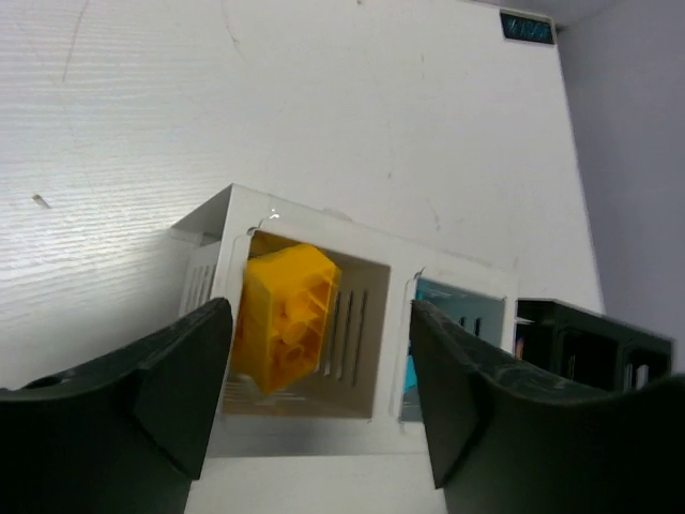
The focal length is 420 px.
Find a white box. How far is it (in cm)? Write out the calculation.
Location: (340, 411)
Edge pixels: (344, 221), (347, 454)
Apparent size = √((347 − 344)² + (454 − 221)²) = 233 px
Actual size ≈ 10.7 cm
Depth = focal length × actual size ÷ apparent size = 420 × 10.7 ÷ 233 = 19.3 cm
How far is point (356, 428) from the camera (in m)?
0.193
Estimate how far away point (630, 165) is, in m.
0.552
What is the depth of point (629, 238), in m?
0.569
